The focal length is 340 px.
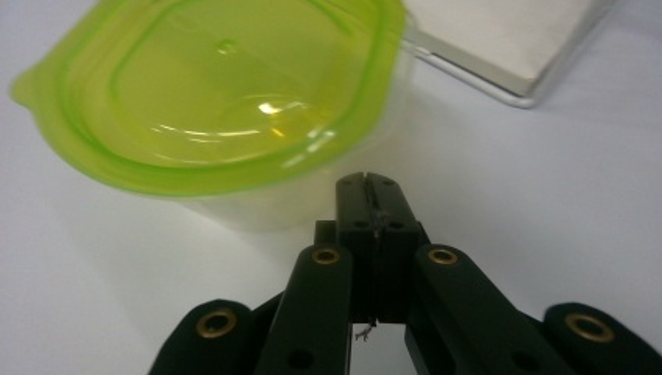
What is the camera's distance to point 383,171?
0.147 m

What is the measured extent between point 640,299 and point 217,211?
0.155m

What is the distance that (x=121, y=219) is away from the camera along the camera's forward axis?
14.4cm

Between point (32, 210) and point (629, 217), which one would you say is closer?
point (629, 217)

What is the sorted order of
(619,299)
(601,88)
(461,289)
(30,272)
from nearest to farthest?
1. (461,289)
2. (619,299)
3. (30,272)
4. (601,88)

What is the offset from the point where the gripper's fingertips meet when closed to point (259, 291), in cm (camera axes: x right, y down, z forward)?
(-3.5, 3.2, 1.3)

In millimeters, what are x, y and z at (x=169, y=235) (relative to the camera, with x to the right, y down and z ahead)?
(-66, 20, 139)

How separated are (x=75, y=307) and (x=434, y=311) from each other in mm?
134

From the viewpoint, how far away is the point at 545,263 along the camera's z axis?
0.123 meters

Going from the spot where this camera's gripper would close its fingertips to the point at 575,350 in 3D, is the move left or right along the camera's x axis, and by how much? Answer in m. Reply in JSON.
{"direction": "right", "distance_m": 0.029}

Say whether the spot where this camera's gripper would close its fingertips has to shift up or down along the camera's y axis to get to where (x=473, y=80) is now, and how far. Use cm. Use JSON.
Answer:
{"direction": "up", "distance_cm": 5.8}

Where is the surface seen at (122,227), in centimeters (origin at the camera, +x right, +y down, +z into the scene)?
(-8.8, 1.7, 14.2)

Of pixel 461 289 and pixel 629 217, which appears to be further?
pixel 629 217

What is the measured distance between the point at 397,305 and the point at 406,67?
13.1 centimetres

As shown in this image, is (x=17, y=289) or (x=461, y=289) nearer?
(x=461, y=289)

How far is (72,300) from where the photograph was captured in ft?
0.421

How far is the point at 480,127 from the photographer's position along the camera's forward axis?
0.508ft

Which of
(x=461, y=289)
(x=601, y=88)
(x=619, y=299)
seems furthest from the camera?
(x=601, y=88)

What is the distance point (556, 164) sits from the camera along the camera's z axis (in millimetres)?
142

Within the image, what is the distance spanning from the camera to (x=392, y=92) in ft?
0.534

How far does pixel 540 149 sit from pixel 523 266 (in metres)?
0.055

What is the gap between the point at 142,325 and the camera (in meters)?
0.122

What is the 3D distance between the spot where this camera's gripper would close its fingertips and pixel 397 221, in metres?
0.034

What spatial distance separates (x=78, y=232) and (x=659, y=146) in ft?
0.815

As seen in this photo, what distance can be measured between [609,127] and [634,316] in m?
0.082

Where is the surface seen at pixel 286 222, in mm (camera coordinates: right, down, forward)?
(-16, 13, 122)

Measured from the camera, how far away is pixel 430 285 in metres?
0.065
